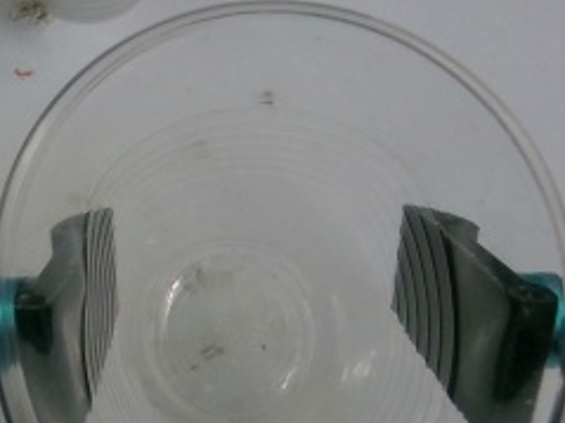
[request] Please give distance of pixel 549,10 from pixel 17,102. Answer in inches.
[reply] 12.7in
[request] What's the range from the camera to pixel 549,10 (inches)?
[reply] 13.6in
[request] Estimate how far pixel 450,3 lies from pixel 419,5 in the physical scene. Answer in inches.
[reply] 0.8in
